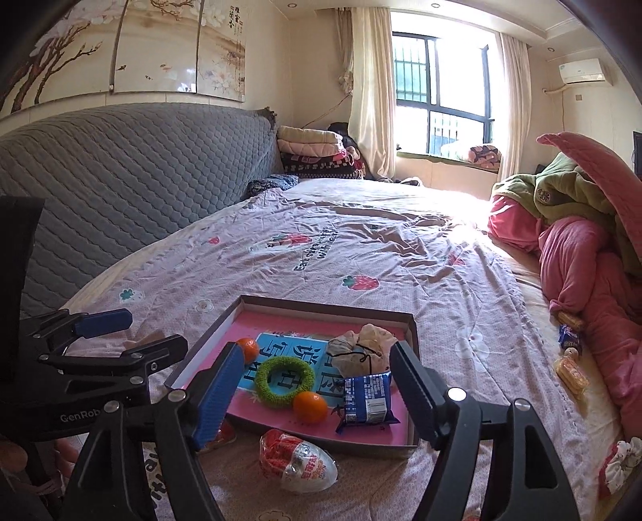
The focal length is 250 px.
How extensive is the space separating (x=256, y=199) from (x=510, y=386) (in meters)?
1.053

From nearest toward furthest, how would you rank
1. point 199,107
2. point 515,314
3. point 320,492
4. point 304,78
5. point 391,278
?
point 320,492
point 515,314
point 391,278
point 199,107
point 304,78

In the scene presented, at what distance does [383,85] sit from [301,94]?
0.939m

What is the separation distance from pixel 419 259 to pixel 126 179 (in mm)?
971

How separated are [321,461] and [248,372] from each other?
0.176m

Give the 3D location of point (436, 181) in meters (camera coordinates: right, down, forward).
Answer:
(1.375, -1.153, 2.470)

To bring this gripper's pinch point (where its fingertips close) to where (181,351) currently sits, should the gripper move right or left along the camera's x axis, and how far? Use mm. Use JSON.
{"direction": "left", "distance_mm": 95}

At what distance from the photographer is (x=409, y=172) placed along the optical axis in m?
2.501

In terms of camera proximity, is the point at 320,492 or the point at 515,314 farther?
the point at 515,314

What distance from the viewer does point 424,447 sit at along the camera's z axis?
0.695 ft

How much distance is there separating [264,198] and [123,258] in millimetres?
635

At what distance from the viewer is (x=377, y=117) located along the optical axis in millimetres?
2123

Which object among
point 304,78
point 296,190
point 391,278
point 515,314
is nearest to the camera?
point 515,314

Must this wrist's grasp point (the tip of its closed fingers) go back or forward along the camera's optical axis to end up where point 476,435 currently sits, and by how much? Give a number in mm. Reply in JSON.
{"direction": "back", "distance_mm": 77}

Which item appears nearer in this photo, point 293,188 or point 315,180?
point 293,188

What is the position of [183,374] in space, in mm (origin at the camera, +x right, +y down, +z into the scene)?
(-186, 129, 285)

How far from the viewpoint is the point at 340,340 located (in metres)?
0.333

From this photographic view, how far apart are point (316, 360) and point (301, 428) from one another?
0.357 ft

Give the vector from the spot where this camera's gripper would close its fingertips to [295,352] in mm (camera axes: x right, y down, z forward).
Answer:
(-35, 68, 220)

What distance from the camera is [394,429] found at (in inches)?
8.97

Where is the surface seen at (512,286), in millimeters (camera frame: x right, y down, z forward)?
(470, 14, 460)

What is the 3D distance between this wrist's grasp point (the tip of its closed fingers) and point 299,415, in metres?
0.155

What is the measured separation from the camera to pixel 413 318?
1.183 ft

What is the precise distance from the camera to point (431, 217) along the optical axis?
0.836 meters

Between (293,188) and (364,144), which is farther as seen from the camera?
(364,144)

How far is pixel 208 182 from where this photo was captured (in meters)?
1.040

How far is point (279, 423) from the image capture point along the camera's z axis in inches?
9.68
